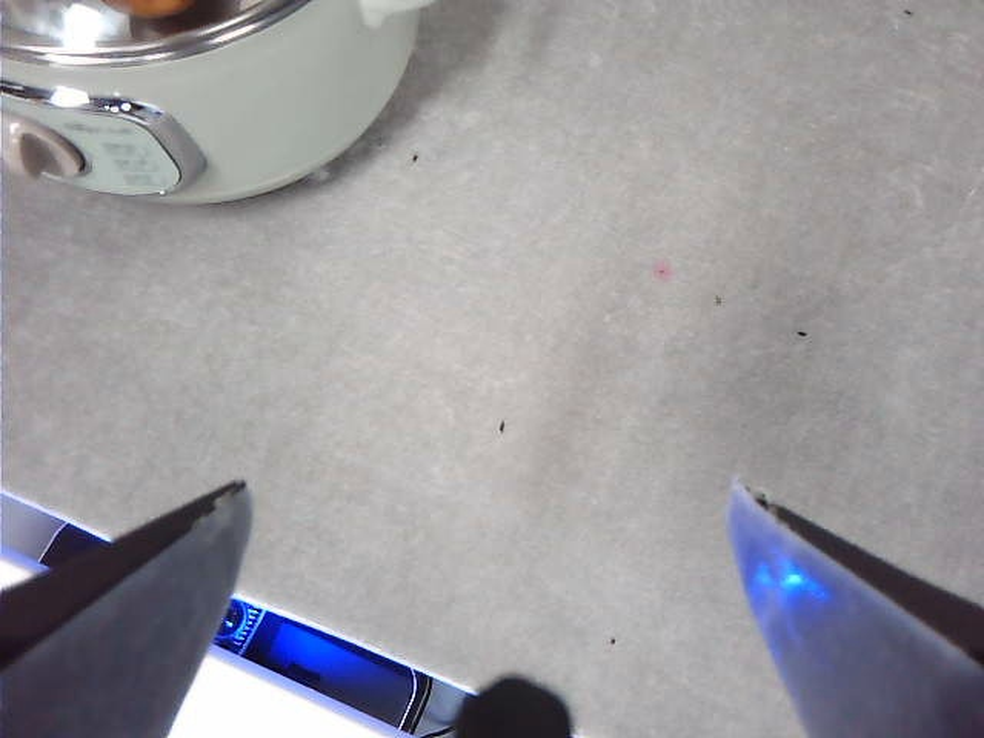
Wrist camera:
Input: Sideways, where's the lid located at (66, 31) compared to the fingertips in centimeters? Tell me briefly.
Output: Looks like 16.2 cm to the left.
Input: How far does the TCP still need to travel forward to reach the level of the lid located at (66, 31) in centimeters? Tell me briefly.
Output: Looks like 17.1 cm.
Input: As the gripper's camera sees it, which way, up or down, to aim at the lid located at (66, 31)? Answer in a sentence.
Output: Camera frame says up.
